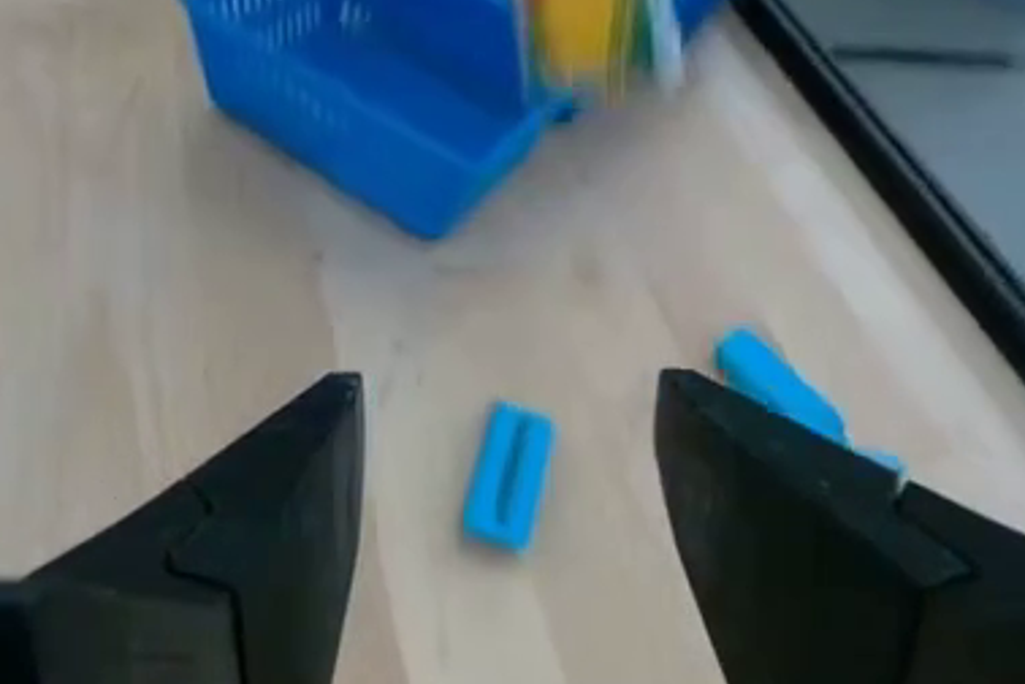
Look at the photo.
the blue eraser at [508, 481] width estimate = 2.4 centimeters.
